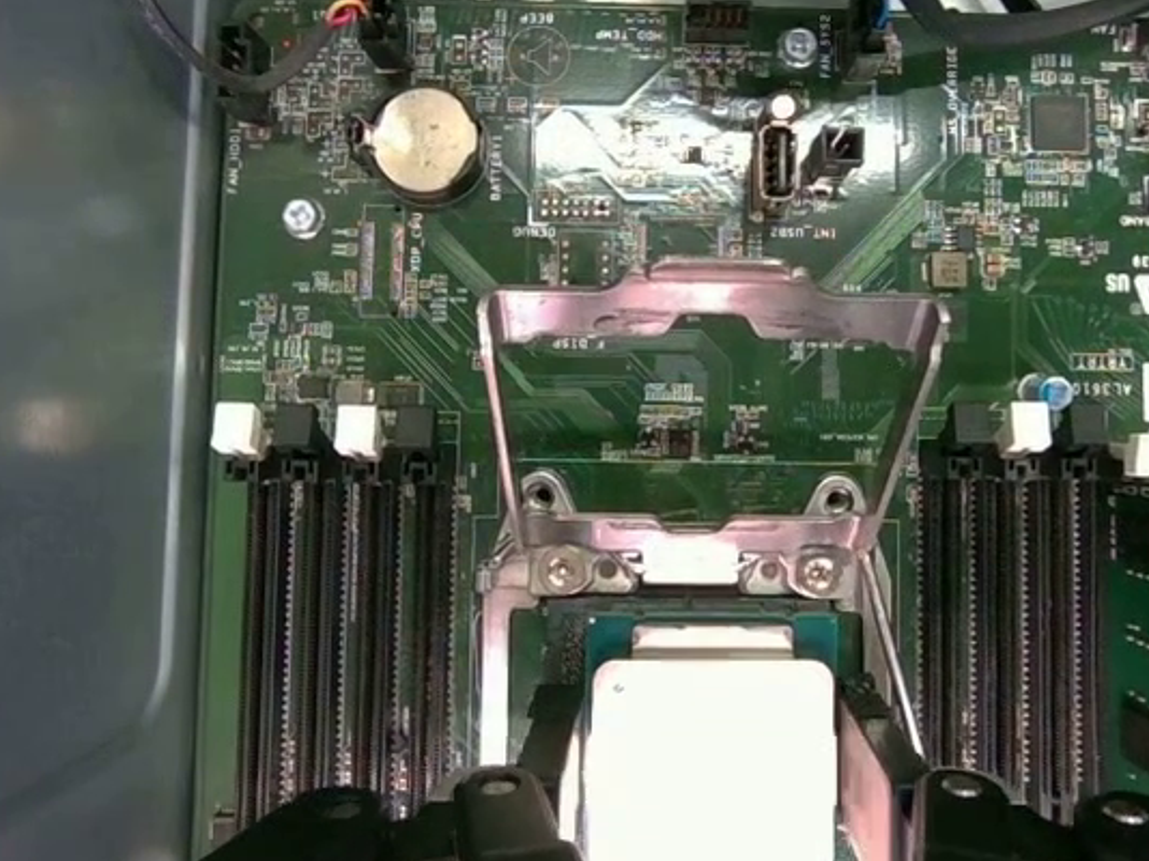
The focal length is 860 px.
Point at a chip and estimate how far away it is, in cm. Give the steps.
Pixel: (1059, 119)
Opposite edges: (1029, 123), (1089, 123)
Span in the image = 1089 - 1029 = 60 px
True span ≈ 1.2 cm
Depth = focal length * true span / span in the image = 860 * 1.2 / 60 = 17.2 cm
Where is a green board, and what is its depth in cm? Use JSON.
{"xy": [1008, 164], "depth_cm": 16.7}
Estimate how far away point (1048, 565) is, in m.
0.157
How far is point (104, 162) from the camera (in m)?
0.132
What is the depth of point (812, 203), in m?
0.165
